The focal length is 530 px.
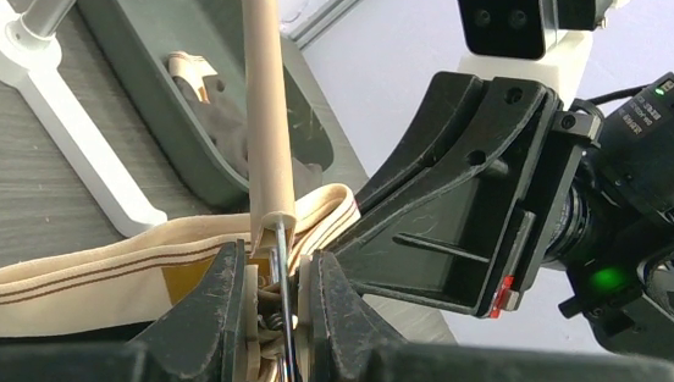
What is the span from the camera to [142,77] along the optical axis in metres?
0.47

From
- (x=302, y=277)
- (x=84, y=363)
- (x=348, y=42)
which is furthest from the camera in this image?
(x=348, y=42)

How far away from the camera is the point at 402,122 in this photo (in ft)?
3.02

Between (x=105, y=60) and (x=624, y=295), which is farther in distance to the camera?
(x=105, y=60)

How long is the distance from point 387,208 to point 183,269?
0.261ft

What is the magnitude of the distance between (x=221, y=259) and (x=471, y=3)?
0.19 meters

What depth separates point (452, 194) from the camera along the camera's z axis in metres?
0.22

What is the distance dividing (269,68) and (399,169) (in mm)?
78

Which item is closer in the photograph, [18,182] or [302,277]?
[302,277]

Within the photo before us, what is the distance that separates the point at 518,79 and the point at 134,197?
0.30m

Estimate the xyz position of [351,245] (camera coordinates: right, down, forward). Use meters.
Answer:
(0.005, 0.020, 0.192)

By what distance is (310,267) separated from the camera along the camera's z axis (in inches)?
4.84

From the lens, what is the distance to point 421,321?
2.506 ft

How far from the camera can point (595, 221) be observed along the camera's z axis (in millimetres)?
292

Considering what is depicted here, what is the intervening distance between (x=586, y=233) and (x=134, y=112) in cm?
39.7

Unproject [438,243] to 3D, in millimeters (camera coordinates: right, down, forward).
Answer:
(41, 22, 223)

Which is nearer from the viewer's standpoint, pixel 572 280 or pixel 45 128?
pixel 572 280

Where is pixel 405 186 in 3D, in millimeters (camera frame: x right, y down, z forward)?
(27, -2, 214)

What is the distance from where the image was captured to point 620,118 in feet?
0.92

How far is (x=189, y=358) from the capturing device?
71 millimetres

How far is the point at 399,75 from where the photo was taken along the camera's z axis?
0.92 m

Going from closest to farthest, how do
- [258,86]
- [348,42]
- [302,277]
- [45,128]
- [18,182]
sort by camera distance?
[302,277]
[258,86]
[18,182]
[45,128]
[348,42]

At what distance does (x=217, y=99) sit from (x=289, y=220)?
0.47 m
